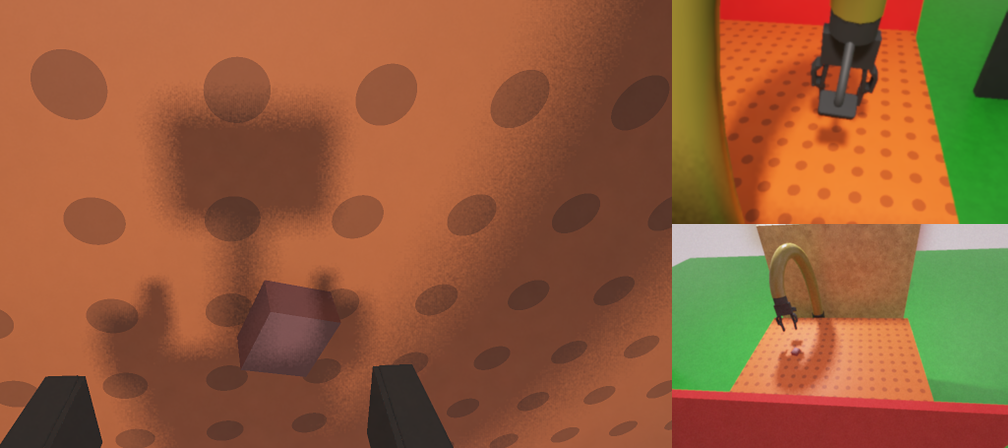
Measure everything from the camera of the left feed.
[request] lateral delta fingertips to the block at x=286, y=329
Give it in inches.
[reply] 0.7 in right
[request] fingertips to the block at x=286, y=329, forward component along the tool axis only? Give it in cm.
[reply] ~9.7 cm
